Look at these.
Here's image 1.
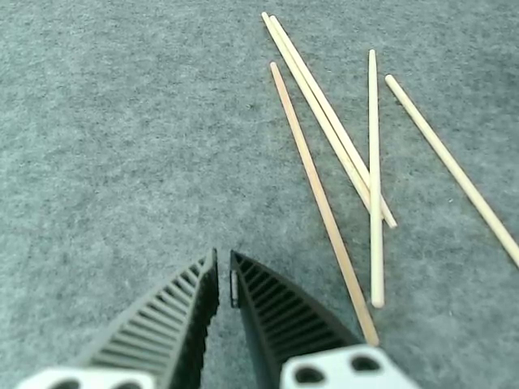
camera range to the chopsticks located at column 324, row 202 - 203 millimetres
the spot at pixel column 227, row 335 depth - 168 millimetres
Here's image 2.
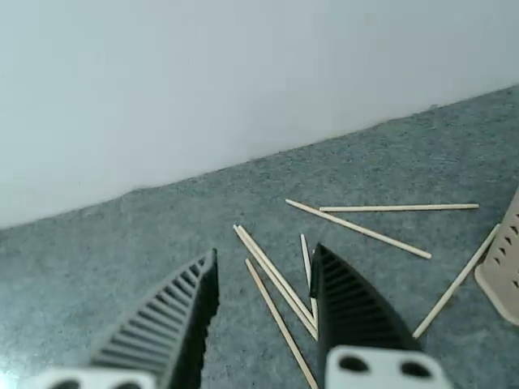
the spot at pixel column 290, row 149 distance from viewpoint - 587 millimetres
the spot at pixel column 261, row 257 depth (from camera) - 440 millimetres
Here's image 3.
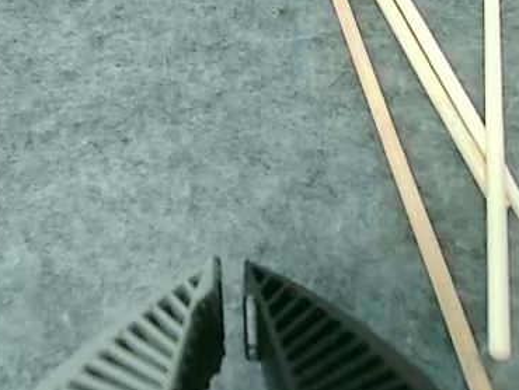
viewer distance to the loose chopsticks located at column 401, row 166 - 204 millimetres
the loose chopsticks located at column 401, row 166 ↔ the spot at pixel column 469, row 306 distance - 49 millimetres
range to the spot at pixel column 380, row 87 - 223 millimetres
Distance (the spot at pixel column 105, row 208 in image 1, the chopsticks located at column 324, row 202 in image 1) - 120 millimetres
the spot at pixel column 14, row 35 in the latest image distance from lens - 235 millimetres
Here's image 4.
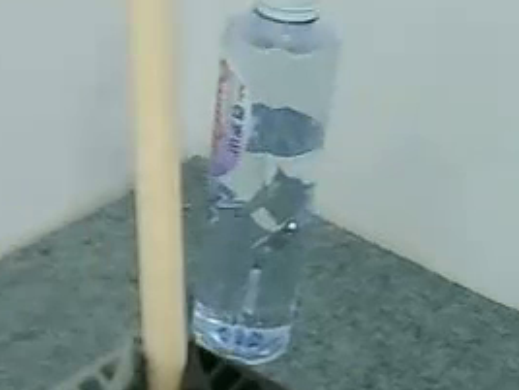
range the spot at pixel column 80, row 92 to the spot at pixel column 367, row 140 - 211 millimetres
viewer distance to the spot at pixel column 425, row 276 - 639 millimetres
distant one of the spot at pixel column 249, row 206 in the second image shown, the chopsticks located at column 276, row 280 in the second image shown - the spot at pixel column 249, row 206 in the second image shown
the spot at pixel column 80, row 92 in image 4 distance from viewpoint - 608 millimetres
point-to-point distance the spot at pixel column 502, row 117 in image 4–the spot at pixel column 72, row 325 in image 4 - 310 millimetres
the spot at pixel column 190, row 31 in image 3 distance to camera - 236 millimetres
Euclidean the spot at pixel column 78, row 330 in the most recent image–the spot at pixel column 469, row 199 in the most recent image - 284 millimetres
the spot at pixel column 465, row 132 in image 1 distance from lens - 237 millimetres
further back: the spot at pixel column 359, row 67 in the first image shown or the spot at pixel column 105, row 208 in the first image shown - the spot at pixel column 359, row 67 in the first image shown
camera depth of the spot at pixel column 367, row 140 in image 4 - 649 millimetres
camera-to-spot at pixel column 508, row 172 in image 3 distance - 205 millimetres
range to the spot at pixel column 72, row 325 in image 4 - 544 millimetres
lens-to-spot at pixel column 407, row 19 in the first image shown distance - 299 millimetres
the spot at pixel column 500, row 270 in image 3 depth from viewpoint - 185 millimetres
